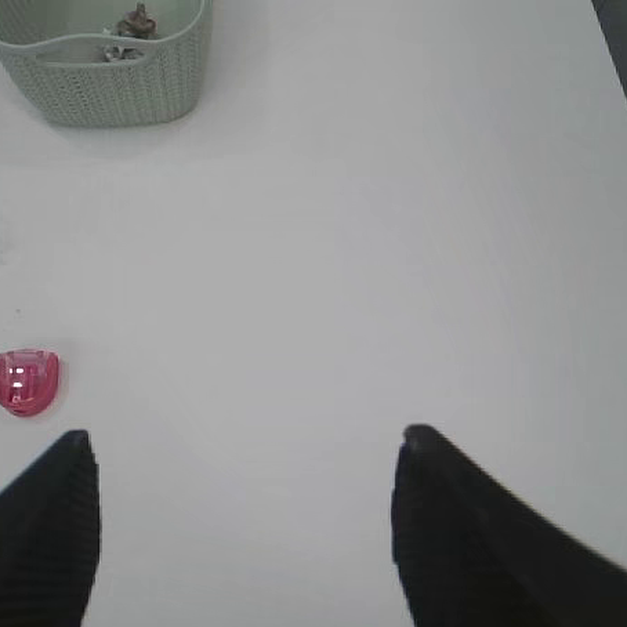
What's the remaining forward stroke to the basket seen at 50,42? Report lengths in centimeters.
35.2

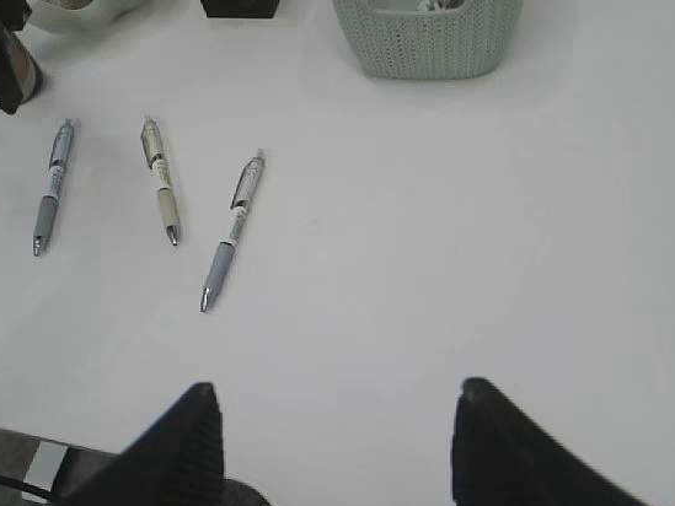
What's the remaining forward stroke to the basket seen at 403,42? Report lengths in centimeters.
39.9

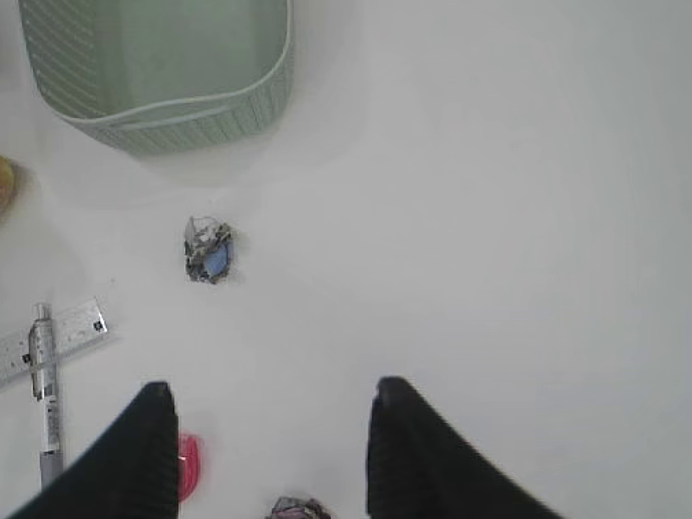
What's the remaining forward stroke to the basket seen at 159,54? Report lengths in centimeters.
39.4

